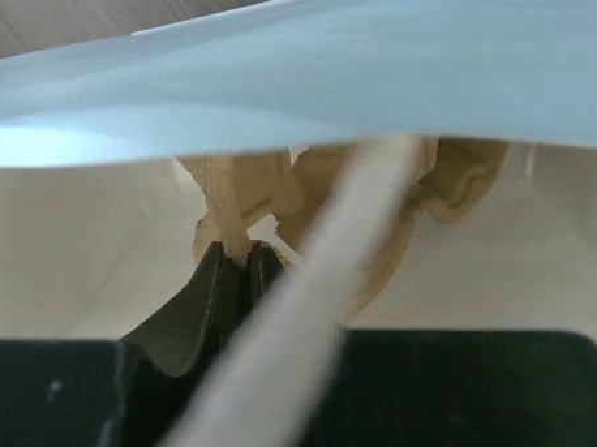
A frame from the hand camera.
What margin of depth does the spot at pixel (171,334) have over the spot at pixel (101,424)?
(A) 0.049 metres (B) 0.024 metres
(A) 0.049 metres
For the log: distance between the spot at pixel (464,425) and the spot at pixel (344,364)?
0.008 metres
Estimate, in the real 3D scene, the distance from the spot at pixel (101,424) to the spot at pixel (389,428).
0.018 metres
